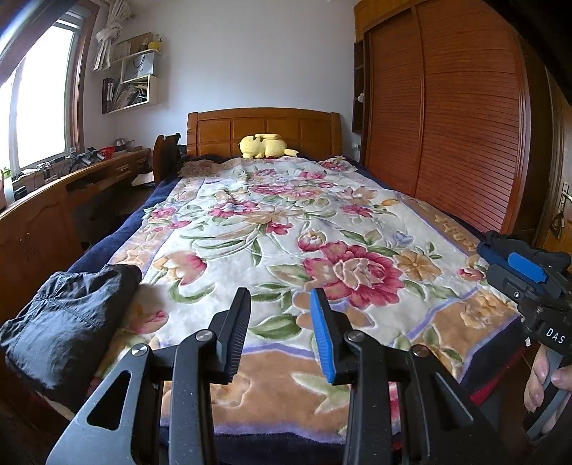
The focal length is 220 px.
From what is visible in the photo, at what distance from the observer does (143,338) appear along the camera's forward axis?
1.007ft

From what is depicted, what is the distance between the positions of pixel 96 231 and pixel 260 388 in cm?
144.9

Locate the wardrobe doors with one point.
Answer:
(464, 118)

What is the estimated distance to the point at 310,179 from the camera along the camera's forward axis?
4.363ft

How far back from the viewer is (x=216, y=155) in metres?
1.649

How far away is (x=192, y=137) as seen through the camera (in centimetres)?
170.0

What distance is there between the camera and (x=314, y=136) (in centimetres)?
185.9

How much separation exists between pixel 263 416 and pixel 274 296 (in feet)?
0.845

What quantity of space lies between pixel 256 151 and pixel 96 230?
51.42 inches

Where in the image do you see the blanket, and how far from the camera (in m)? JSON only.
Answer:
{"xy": [271, 222], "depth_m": 0.761}

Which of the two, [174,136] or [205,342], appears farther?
[174,136]

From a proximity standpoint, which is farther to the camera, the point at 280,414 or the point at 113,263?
the point at 113,263

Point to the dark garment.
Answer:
(68, 322)

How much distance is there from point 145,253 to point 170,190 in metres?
0.620

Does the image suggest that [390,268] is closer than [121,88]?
Yes

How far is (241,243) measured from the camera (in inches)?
24.99

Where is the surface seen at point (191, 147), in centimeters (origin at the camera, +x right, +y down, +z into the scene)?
(-79.3, -81.3, 172.3)

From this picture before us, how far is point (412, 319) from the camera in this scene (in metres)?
0.361

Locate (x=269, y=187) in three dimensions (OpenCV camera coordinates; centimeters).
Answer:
(-5.9, -28.1, 116.4)

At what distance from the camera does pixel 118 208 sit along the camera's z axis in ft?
3.827
